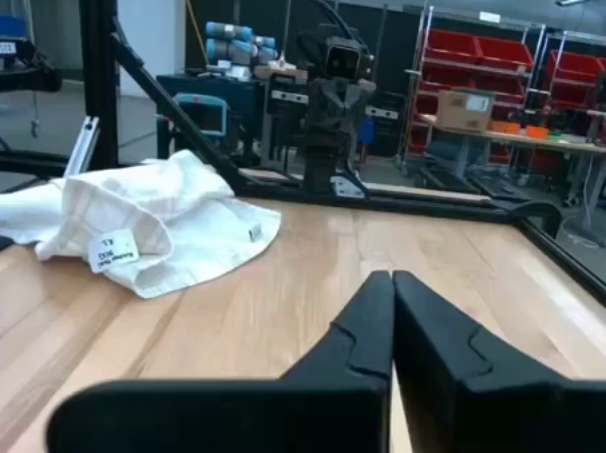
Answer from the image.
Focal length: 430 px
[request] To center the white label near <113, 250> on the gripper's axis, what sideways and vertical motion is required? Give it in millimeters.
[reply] Left: 253 millimeters and down: 131 millimeters
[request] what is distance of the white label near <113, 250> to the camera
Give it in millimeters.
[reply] 437 millimeters
